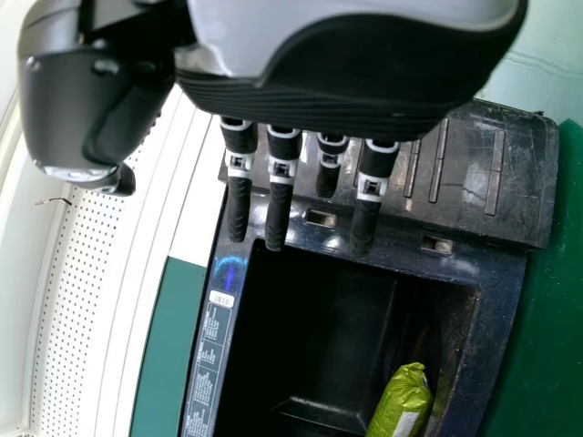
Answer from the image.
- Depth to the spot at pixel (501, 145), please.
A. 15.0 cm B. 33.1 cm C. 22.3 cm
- C.
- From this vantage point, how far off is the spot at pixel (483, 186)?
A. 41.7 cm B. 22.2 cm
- B.
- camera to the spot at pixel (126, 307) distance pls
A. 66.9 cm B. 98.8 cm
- A.
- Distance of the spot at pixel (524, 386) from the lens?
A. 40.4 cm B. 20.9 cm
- B.
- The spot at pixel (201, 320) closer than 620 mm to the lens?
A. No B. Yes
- B.
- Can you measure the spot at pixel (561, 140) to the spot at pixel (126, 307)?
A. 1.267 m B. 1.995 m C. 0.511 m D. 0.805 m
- D.
